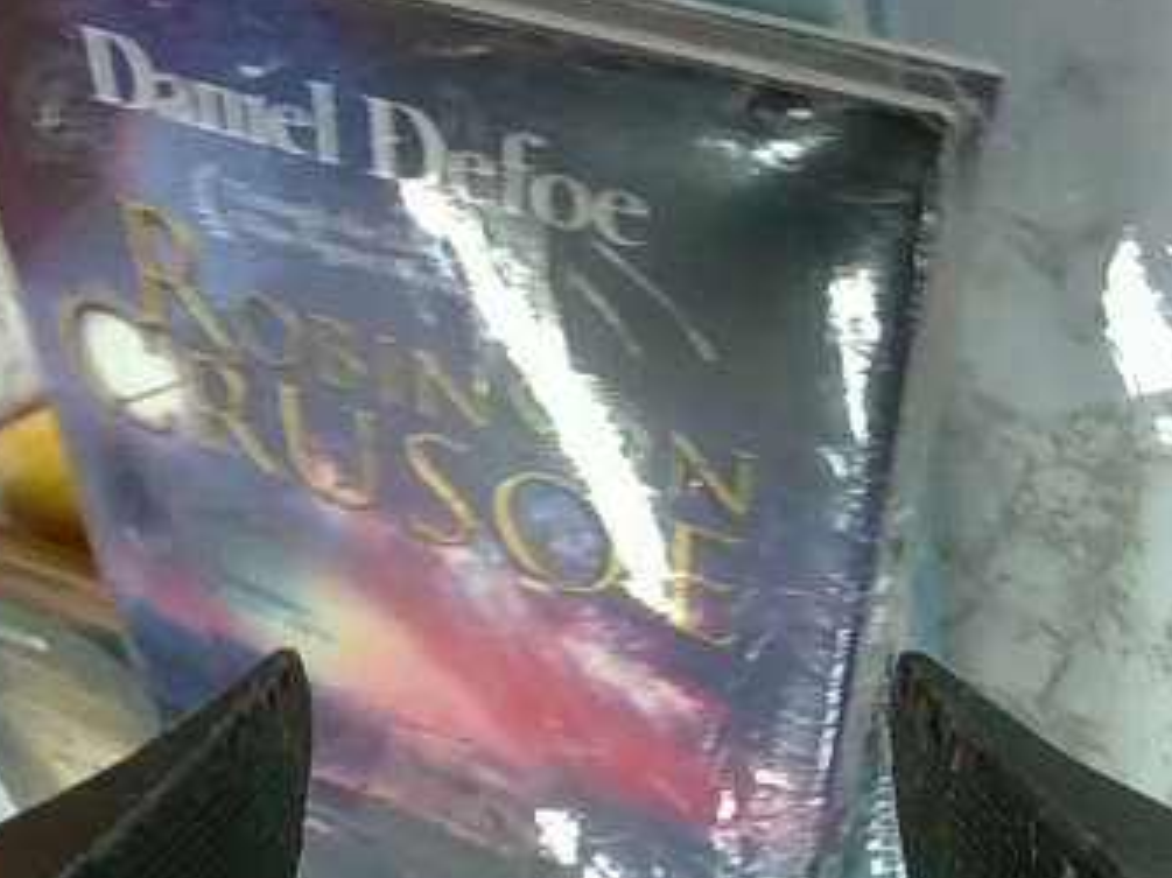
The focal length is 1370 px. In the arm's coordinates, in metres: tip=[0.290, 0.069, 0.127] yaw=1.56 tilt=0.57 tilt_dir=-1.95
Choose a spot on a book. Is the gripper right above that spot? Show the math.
Book: pixel (484, 309)
Going straight down, the gripper lands at: (728, 517)
Gap right in the picture ≈ -0.033 m
Gap up in the picture ≈ 0.022 m
Picture right, in the arm's axes = (cos(yaw), sin(yaw)) = (cos(1.56), sin(1.56)) = (0.011, 1.000)
Picture up, in the arm's axes = (-sin(yaw), cos(yaw)) = (-1.000, 0.011)
Move = gap right × picture right + gap up × picture up = -0.033 × (0.011, 1.000) + 0.022 × (-1.000, 0.011) = (-0.022, -0.033) m
Target = tip + move = (0.290, 0.069) + (-0.022, -0.033) = (0.268, 0.036) m
Distance to move = √((-0.022)² + (-0.033)²) = 0.040 m
Lined up (within 0.02 m)? 0.040 ≥ 0.02, so no
